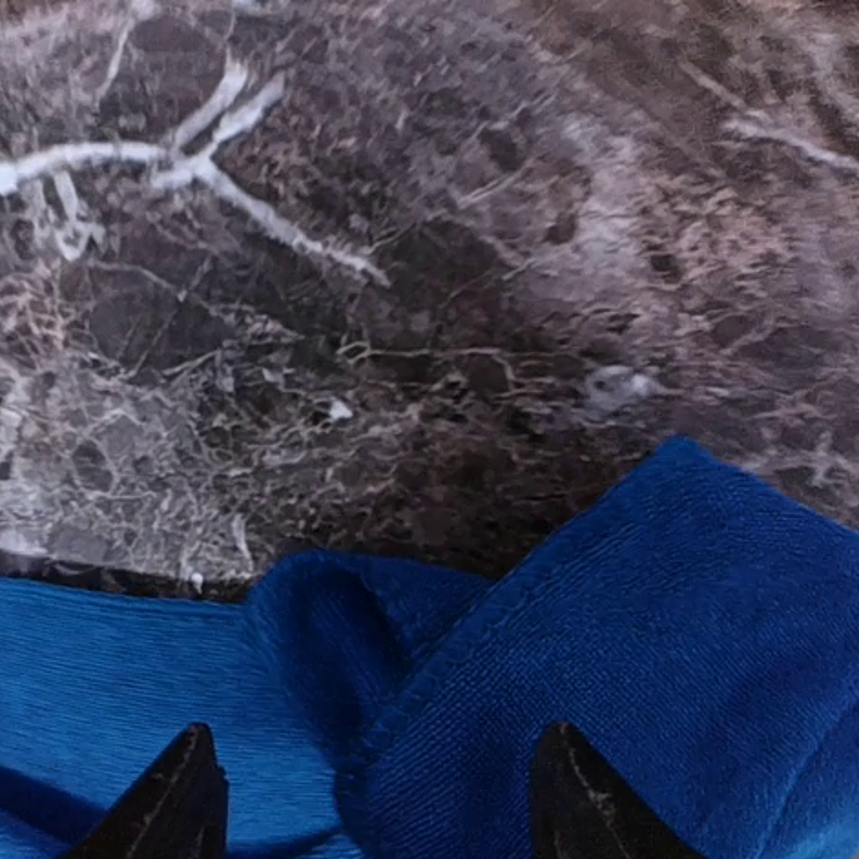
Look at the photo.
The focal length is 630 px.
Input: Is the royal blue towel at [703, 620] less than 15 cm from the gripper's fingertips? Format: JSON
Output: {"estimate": true}
